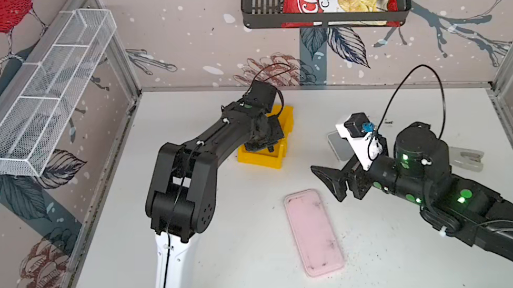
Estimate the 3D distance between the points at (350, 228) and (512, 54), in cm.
73.8
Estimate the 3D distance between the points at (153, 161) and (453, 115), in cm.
89.6
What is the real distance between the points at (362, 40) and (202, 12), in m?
0.474
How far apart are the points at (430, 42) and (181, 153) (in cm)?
85.2
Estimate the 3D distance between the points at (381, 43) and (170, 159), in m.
0.791
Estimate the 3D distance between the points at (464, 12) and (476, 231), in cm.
76.0
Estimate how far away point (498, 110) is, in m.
1.202
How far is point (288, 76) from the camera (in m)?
1.249
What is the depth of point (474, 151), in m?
1.056
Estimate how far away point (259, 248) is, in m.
0.895
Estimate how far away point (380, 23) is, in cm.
92.1
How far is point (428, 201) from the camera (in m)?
0.556
